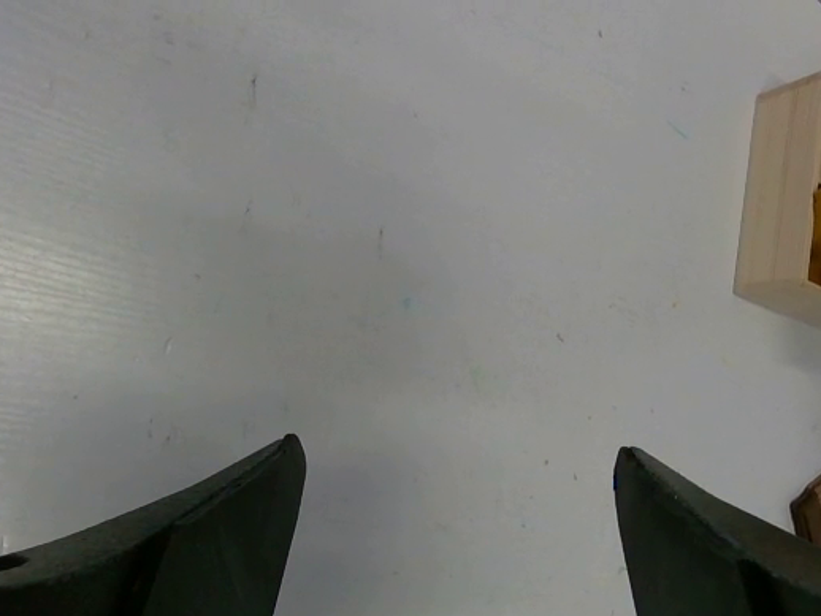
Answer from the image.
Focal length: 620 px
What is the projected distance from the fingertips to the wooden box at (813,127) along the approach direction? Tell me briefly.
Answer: It's 0.337 m.
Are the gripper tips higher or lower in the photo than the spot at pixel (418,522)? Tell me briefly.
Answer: In the photo, the gripper tips appear higher than the spot at pixel (418,522).
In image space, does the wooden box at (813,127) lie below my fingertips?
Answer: No.
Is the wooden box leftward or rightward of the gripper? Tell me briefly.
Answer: I'm going with right.
